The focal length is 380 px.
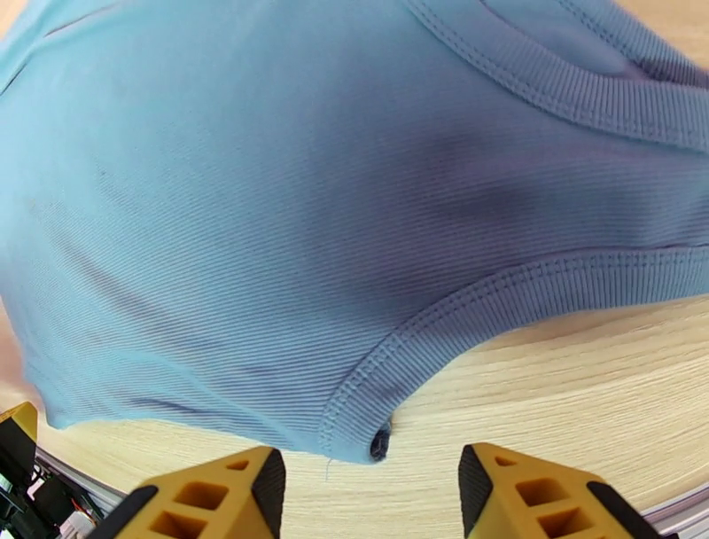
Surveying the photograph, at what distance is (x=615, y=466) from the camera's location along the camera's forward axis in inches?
4.95

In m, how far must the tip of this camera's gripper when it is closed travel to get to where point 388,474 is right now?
0.07

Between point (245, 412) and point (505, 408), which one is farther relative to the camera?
point (245, 412)

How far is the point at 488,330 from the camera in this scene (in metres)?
0.12

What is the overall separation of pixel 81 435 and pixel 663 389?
0.41 m

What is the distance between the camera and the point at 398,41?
0.10 meters

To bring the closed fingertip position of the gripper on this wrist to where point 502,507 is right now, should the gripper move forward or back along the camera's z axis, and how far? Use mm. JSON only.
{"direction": "back", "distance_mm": 31}

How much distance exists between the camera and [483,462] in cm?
7.6

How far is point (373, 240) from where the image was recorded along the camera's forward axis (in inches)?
4.70

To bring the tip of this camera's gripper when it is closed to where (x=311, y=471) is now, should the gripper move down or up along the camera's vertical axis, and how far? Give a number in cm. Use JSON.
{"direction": "down", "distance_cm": 4.3}

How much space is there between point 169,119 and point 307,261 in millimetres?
81

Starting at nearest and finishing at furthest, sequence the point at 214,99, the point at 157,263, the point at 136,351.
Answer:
the point at 214,99 → the point at 157,263 → the point at 136,351

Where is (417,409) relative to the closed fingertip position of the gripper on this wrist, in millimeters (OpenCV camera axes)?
(17, 1, 45)

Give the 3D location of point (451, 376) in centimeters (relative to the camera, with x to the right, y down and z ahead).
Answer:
(3.0, 3.5, 12.8)

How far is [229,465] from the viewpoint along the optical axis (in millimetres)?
74

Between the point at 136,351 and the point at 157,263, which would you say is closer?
the point at 157,263

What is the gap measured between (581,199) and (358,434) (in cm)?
11.9

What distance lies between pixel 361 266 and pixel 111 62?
0.15 meters

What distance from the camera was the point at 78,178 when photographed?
141 mm

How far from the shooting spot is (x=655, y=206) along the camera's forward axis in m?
0.09

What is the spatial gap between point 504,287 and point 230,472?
94 millimetres

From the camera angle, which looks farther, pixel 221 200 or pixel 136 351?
pixel 136 351

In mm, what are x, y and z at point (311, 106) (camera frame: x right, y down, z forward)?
(-18, -55, 109)

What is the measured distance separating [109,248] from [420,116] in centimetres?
15.2

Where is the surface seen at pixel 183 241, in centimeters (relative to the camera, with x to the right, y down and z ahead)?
(-7.4, -1.5, 13.5)

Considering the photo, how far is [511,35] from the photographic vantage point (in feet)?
0.29

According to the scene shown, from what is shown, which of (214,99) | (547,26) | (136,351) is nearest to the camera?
(547,26)
